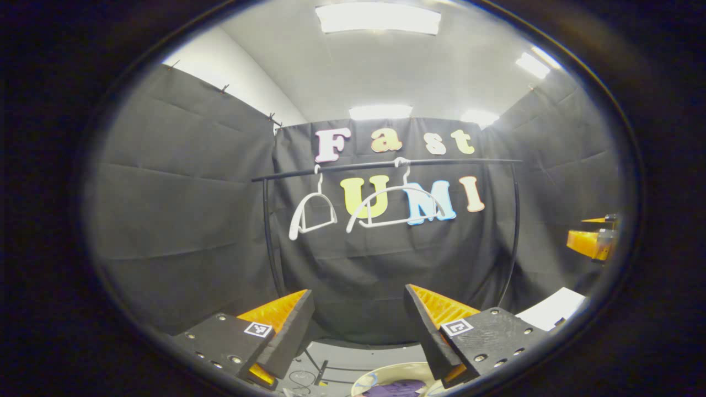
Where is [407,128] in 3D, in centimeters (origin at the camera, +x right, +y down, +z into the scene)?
(49.7, -75.1, 142.0)

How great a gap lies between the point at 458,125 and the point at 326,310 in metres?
2.135

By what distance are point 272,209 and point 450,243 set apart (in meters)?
1.362

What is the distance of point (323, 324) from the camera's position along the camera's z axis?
3.363ft

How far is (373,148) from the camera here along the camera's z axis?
140.7 centimetres

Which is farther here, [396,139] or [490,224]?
[396,139]

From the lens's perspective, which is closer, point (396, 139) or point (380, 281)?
point (380, 281)

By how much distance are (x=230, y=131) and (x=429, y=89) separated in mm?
2463

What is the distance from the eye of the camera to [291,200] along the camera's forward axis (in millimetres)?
1309

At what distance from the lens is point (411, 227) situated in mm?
1133

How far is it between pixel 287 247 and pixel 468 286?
1.460 metres

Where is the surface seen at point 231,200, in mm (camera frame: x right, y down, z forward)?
(-785, -5, 956)

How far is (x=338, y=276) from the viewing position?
108.8 centimetres

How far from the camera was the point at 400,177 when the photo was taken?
1304 millimetres

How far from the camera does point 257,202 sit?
118.9 centimetres

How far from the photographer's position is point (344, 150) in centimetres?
144.1

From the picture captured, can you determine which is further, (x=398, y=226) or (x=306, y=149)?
(x=306, y=149)
